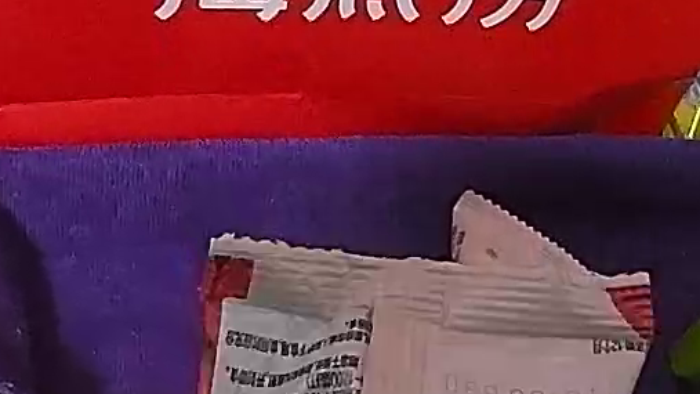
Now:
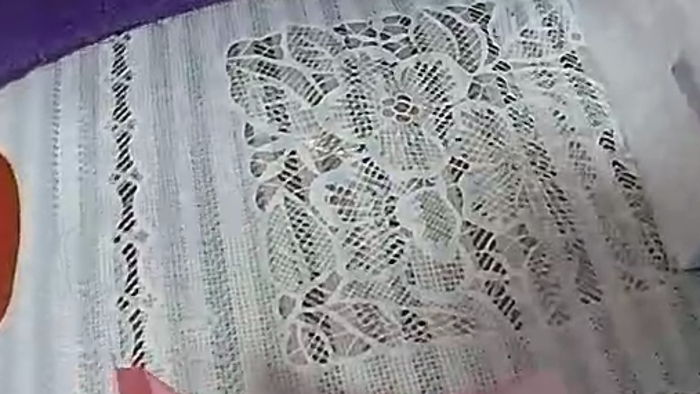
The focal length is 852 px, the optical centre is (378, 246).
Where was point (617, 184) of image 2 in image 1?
out of view
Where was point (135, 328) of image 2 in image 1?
out of view
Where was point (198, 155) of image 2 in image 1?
out of view
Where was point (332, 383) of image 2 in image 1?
out of view
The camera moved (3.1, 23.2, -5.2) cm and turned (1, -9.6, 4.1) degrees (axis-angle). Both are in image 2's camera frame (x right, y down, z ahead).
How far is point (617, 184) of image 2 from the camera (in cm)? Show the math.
In image 1: out of view, so can't triangulate
Depth ≈ 15.6 cm
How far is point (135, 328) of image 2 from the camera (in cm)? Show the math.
In image 1: out of view, so can't triangulate
Depth ≈ 13.8 cm
